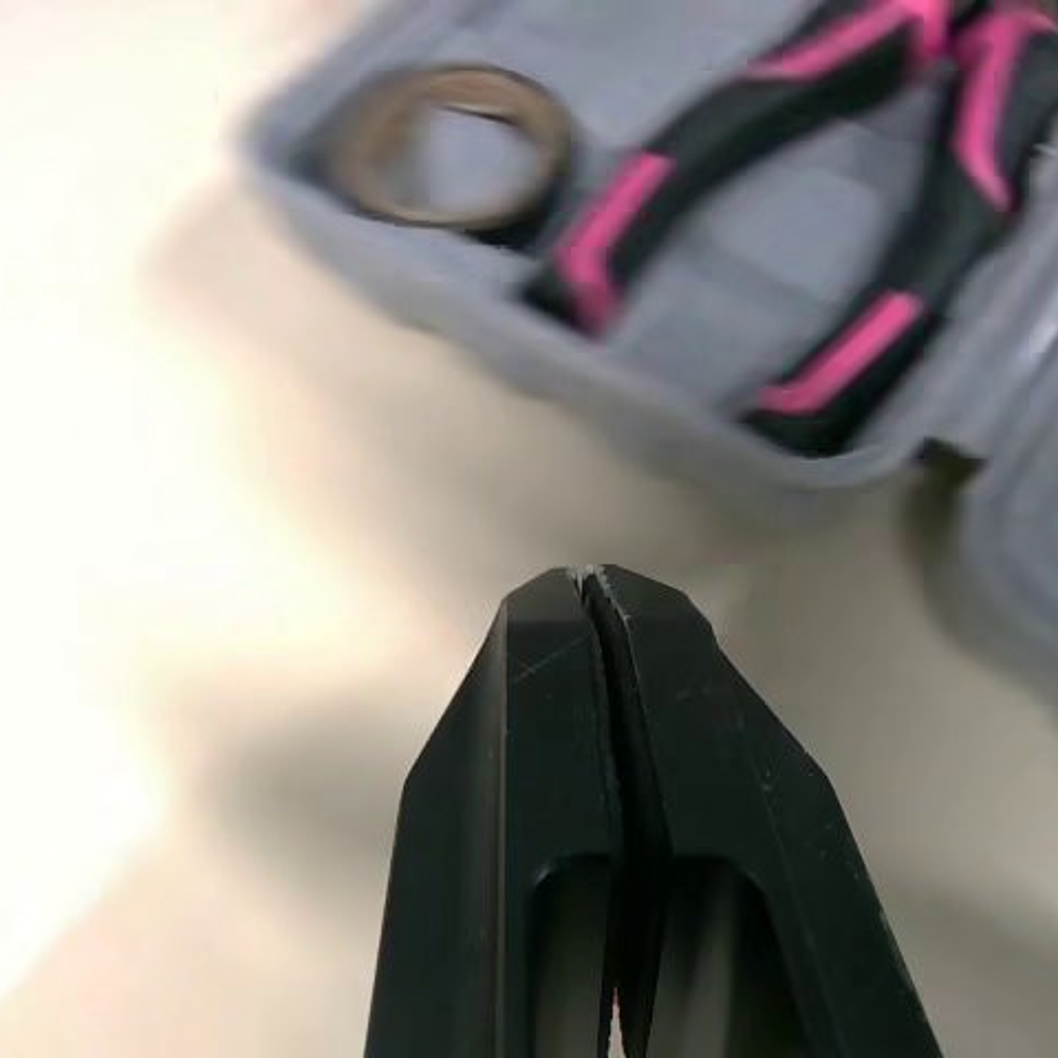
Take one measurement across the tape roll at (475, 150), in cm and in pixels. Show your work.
Physical span ≈ 4.3 cm
Edges: (341, 123), (568, 170)
Span in pixels = √((568 − 341)² + (170 − 123)²) = 232 px
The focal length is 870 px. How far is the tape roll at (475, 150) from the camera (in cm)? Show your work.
Distance = focal length × physical span / span in pixels = 870 × 4.3 / 232 = 16.1 cm
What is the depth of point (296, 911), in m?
0.108
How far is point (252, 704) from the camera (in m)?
0.121
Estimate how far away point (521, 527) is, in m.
0.130
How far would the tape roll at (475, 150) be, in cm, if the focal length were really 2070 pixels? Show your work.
Distance = focal length × physical span / span in pixels = 2070 × 4.3 / 232 = 38.4 cm
